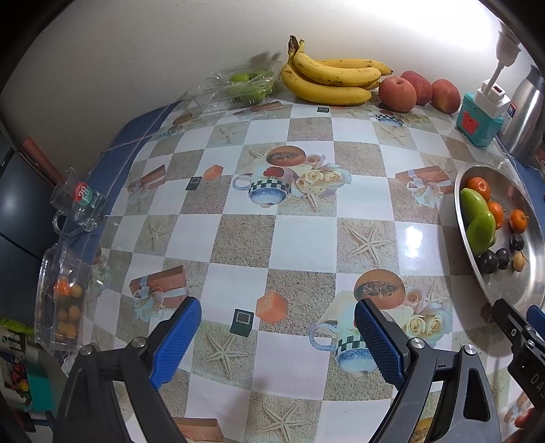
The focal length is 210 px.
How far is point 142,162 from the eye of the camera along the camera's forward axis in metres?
0.331

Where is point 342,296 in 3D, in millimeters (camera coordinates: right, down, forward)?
(62, 53, 184)

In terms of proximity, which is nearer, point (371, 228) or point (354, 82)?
point (371, 228)

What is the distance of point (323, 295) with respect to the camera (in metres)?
0.187

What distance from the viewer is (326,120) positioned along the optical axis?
287 mm

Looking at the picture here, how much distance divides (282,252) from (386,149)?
0.206m

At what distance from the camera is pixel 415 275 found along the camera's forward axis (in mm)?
177

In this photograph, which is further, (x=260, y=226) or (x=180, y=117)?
(x=180, y=117)

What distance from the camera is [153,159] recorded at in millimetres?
325

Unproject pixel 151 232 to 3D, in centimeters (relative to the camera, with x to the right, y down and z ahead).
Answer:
(-17.5, -1.0, 25.7)

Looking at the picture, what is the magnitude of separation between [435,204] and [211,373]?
0.318m

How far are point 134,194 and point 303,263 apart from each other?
1.025ft

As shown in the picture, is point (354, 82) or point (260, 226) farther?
point (354, 82)

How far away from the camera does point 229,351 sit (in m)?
0.177

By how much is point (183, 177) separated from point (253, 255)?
17.9cm

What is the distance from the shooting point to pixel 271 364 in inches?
6.58

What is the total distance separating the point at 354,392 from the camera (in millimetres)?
142

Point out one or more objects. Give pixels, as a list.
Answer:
- glass mug (77, 204)
- round steel tray (507, 289)
